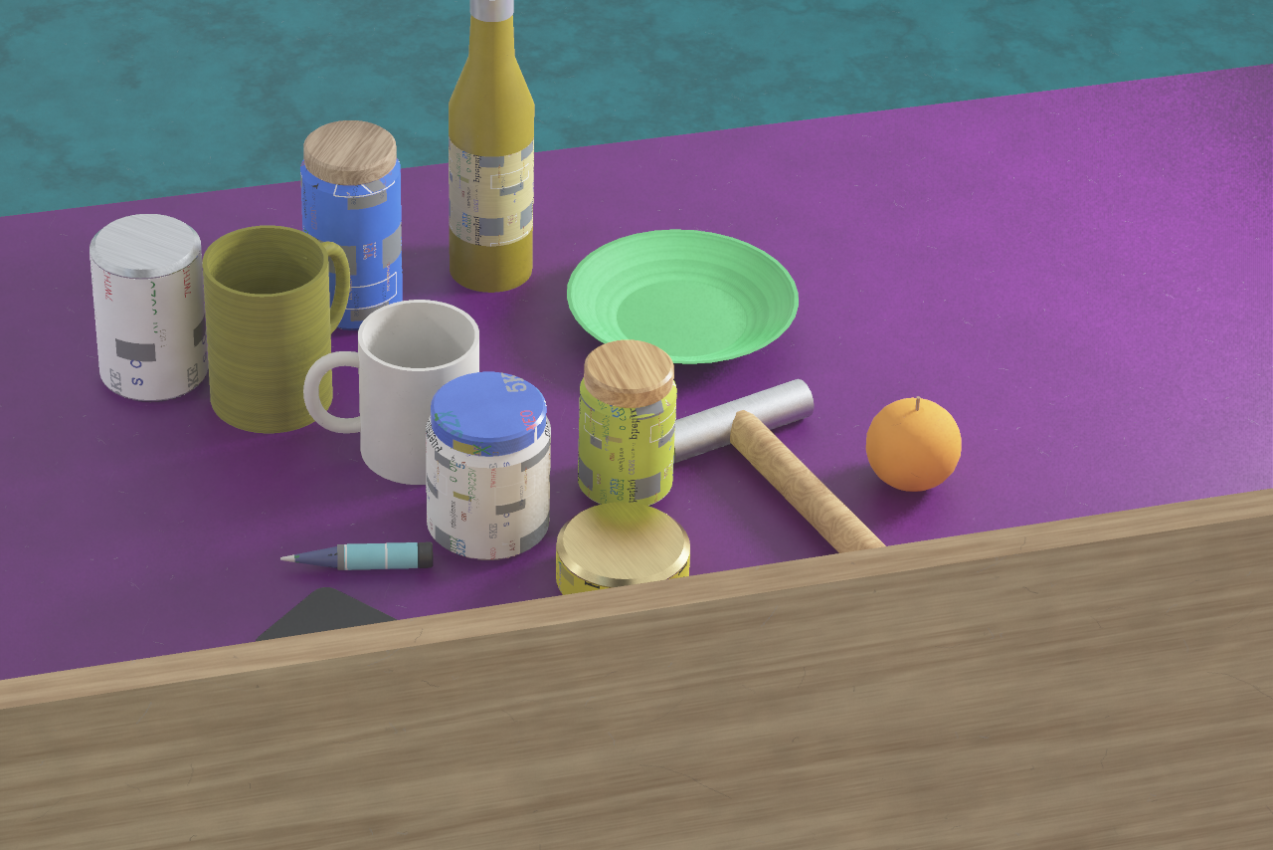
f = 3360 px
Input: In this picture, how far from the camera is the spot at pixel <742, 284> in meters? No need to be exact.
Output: 2.4 m.
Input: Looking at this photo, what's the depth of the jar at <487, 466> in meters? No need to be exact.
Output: 2.1 m.
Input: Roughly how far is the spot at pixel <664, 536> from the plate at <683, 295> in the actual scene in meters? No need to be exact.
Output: 0.3 m.
